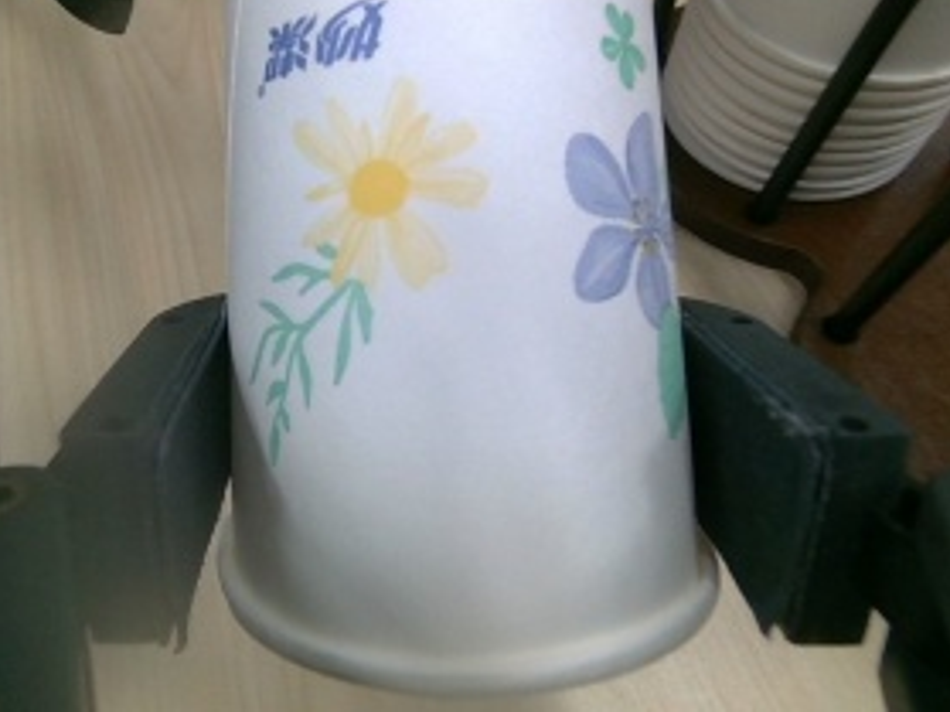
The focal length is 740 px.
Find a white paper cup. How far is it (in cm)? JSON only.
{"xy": [468, 553], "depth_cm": 6.0}
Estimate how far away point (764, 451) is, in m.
0.068
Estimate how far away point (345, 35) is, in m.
0.063
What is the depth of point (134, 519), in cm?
6.2
